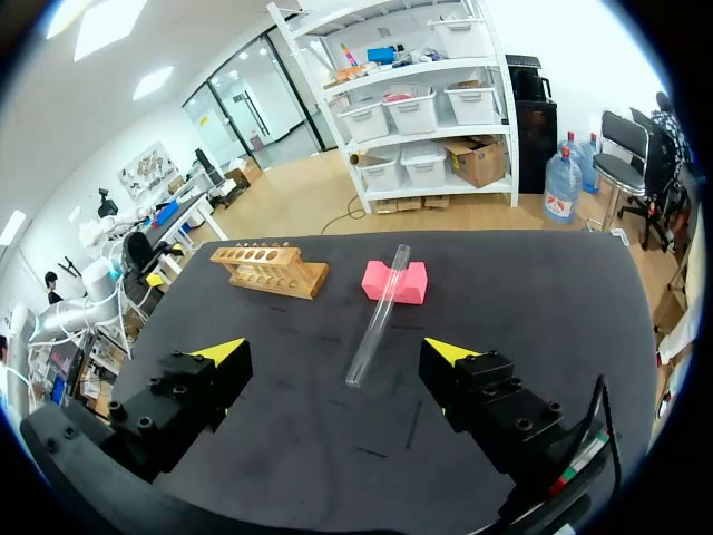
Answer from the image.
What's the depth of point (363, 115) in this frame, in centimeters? 123.4 centimeters.
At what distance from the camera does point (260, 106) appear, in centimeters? 357.3 centimeters.
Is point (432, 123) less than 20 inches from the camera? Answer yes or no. No.
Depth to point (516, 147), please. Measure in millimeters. 1001 millimeters.
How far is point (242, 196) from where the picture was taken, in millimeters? 3546 millimeters.
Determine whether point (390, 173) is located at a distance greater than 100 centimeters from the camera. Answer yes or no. Yes.
